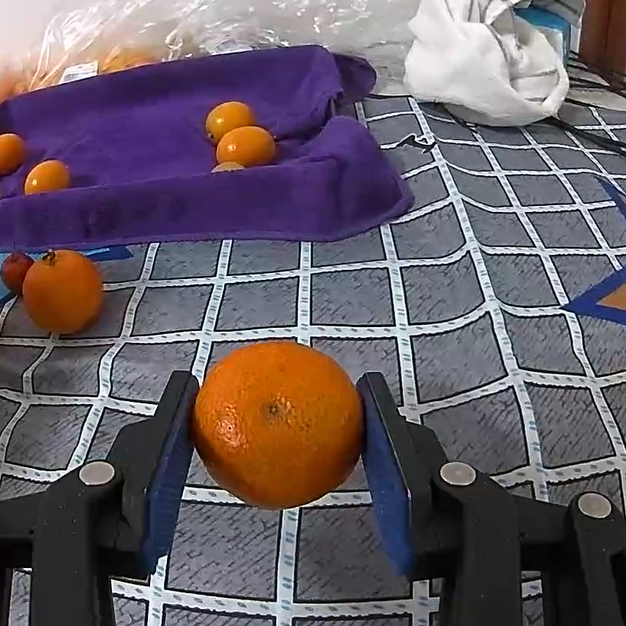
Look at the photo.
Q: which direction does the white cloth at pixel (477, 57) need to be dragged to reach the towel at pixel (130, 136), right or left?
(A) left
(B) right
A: (A) left
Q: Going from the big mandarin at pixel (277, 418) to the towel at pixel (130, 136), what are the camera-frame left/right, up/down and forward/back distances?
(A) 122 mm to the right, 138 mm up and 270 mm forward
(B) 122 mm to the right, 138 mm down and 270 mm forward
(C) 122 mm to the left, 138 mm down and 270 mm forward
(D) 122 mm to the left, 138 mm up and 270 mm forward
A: (D) 122 mm to the left, 138 mm up and 270 mm forward
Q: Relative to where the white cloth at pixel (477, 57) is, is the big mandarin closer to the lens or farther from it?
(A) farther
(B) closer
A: (B) closer
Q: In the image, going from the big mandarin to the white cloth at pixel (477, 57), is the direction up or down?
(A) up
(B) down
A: (A) up
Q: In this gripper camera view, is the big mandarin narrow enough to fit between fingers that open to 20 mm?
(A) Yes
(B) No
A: (B) No
